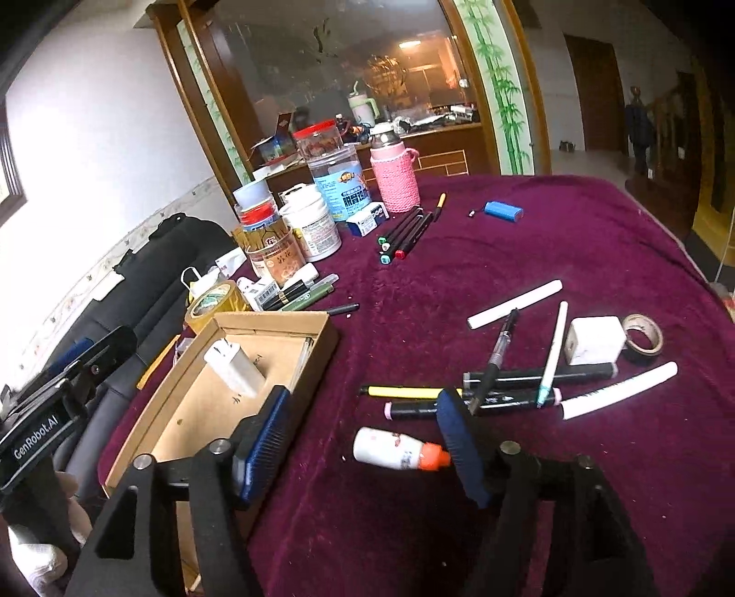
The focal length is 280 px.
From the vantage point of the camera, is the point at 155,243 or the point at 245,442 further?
the point at 155,243

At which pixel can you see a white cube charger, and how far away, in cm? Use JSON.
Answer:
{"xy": [595, 340], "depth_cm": 17.1}

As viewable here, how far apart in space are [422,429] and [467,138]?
1.204 m

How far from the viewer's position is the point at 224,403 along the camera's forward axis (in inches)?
11.34

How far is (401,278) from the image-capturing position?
1.245 feet

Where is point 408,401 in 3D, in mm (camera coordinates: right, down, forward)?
(38, 70, 226)

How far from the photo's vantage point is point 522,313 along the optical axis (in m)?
0.268

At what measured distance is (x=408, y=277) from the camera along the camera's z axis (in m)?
0.377

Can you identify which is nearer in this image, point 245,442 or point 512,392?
point 245,442

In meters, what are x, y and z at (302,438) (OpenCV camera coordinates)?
(-0.055, 0.112, 0.238)

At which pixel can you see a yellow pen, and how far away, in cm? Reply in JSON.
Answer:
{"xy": [404, 391], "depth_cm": 23.9}

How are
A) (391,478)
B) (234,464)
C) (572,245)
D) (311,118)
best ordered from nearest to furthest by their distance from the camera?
(234,464), (391,478), (572,245), (311,118)

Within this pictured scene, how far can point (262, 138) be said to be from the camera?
4.436 ft

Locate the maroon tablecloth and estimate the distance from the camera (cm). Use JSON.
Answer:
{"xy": [528, 257], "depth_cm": 33.1}

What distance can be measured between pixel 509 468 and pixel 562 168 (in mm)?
3854

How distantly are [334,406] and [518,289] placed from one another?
0.243 m

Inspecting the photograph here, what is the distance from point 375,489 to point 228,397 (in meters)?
0.201

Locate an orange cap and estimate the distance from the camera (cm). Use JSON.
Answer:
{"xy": [432, 457], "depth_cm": 17.7}

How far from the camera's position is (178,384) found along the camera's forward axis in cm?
31.3

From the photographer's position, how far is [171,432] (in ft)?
0.906

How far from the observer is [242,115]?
1195mm
